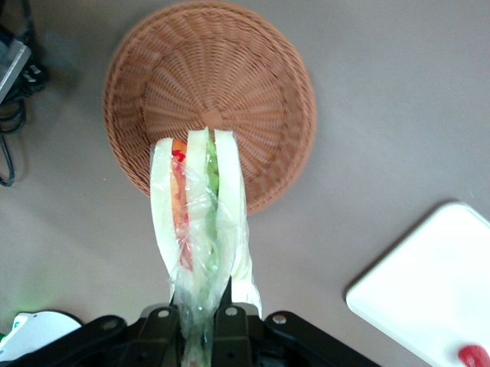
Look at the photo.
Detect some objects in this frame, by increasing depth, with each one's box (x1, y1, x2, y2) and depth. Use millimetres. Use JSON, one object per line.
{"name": "black electronic device", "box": [0, 0, 47, 187], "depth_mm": 418}
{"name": "brown wicker basket", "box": [103, 1, 316, 214], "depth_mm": 423}
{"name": "white cutting board", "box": [346, 203, 490, 367], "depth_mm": 533}

